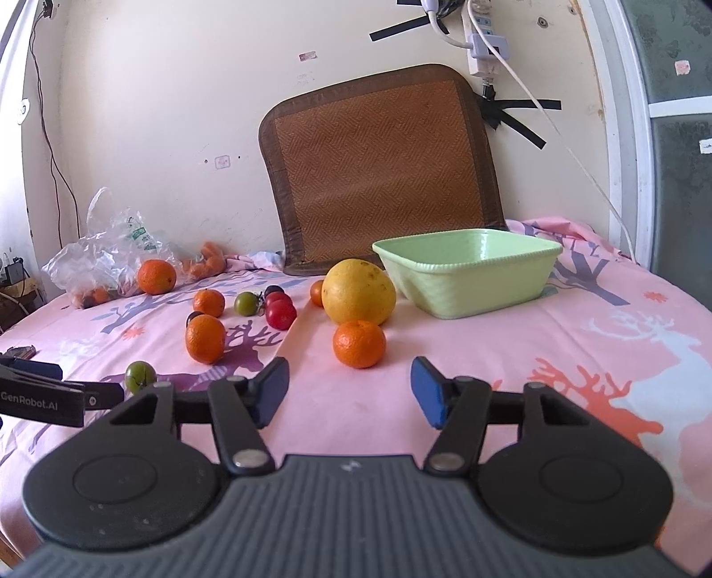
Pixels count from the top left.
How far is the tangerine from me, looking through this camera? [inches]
9 in or so.
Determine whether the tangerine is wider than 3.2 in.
No
